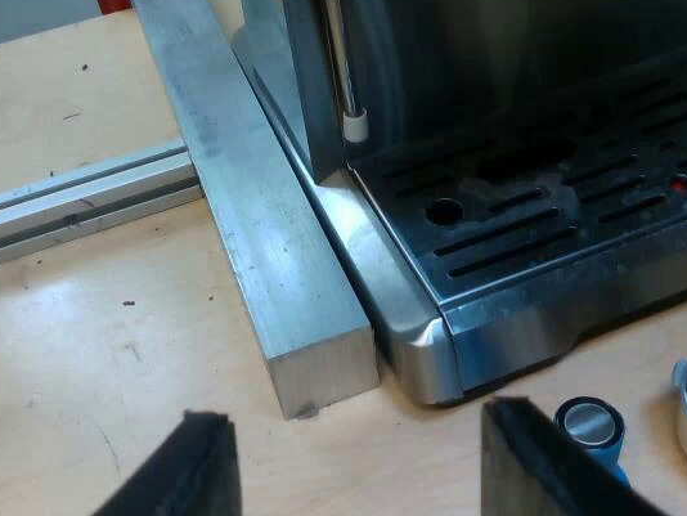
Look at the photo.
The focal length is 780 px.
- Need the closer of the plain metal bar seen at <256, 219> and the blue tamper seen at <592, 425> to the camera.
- The blue tamper
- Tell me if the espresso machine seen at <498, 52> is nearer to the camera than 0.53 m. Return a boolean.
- True
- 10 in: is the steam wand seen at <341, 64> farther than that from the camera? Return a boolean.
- True
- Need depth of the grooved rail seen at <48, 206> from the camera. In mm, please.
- ~477 mm
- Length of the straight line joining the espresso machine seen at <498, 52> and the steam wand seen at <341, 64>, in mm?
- ~92 mm
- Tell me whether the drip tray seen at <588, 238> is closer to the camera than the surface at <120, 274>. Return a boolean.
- True
